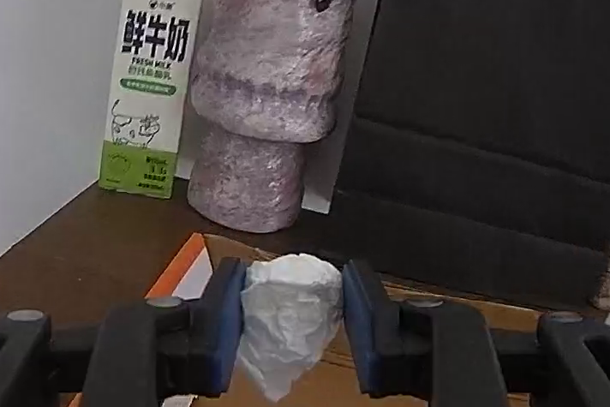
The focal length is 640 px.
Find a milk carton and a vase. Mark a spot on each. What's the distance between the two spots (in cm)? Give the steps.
Milk carton: pixel (161, 5), depth ≈ 55.0 cm
Vase: pixel (270, 59), depth ≈ 51.6 cm
Offset in the image plane ≈ 11.1 cm
Depth offset = 55.0 - 51.6 = 3.4 cm
Distance = sqrt(offset in the image plane^2 + depth offset^2) = sqrt(11.1^2 + 3.4^2) = 11.6 cm
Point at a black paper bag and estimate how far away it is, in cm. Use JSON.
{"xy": [517, 48], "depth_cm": 50.1}
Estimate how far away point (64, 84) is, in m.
0.688
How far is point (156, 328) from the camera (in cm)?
9.3
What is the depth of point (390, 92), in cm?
52.2
